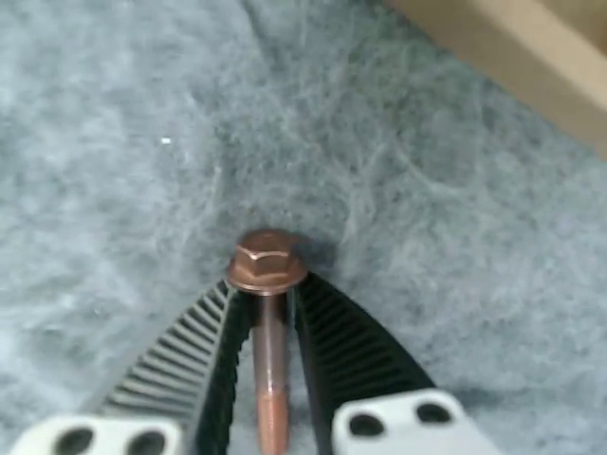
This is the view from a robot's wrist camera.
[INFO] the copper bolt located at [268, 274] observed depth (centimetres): 11
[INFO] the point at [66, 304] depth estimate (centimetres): 12
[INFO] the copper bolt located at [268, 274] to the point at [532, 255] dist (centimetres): 8
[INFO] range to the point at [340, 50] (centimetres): 10
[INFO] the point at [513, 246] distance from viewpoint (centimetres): 12
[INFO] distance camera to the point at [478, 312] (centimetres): 13
